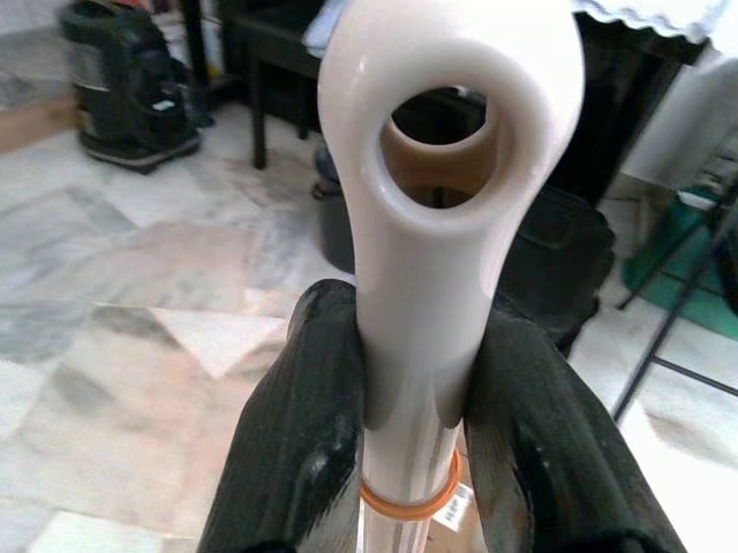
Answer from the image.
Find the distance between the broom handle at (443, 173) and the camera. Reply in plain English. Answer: The broom handle at (443, 173) sits 66mm from the camera.
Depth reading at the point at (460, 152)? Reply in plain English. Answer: Relative to the camera, the point at (460, 152) sits at a depth of 66mm.
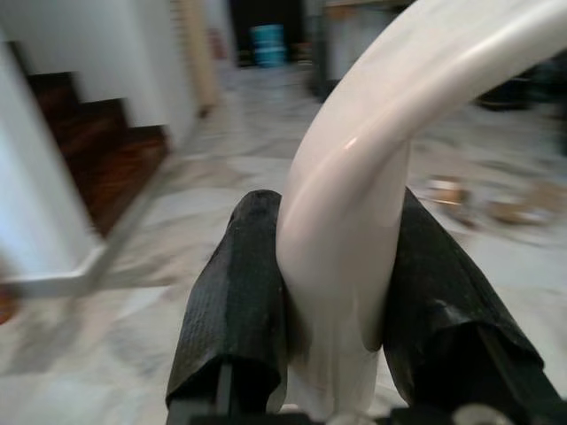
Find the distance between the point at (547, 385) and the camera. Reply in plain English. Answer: The point at (547, 385) sits 69mm from the camera.
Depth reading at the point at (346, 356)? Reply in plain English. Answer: Relative to the camera, the point at (346, 356) sits at a depth of 70mm.
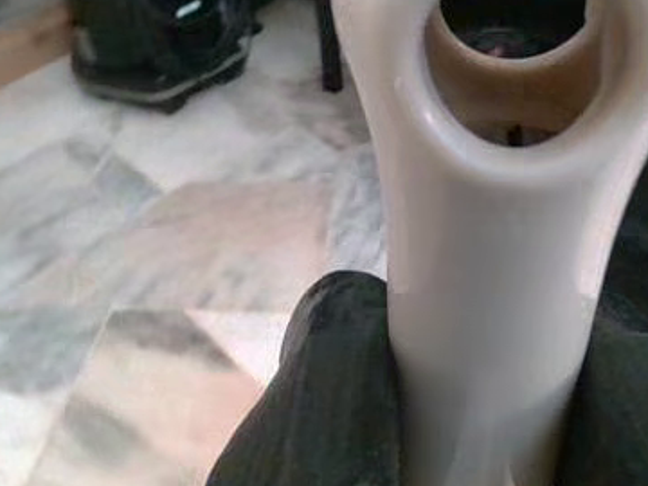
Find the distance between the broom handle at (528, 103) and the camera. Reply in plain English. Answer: The broom handle at (528, 103) sits 62mm from the camera.
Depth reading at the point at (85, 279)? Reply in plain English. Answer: Relative to the camera, the point at (85, 279) sits at a depth of 1165mm.
